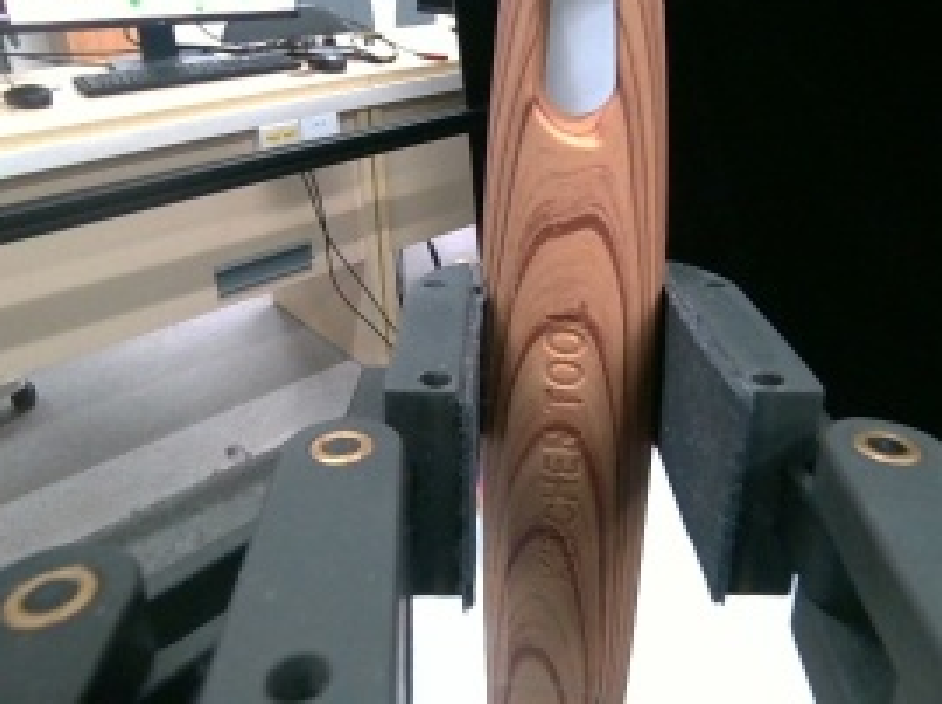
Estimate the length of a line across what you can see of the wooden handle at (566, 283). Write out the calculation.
Physical size ≈ 2.1 cm
Edges: (488, 283), (660, 283)
Size in pixels = 660 - 488 = 172 px
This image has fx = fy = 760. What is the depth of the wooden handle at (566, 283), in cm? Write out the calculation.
Distance = focal length · physical size / size in pixels = 760 · 2.1 / 172 = 9.3 cm
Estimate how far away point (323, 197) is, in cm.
159.5
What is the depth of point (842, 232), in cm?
92.2
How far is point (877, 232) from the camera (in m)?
0.892
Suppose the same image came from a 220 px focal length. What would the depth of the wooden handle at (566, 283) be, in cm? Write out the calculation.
Distance = focal length · physical size / size in pixels = 220 · 2.1 / 172 = 2.7 cm
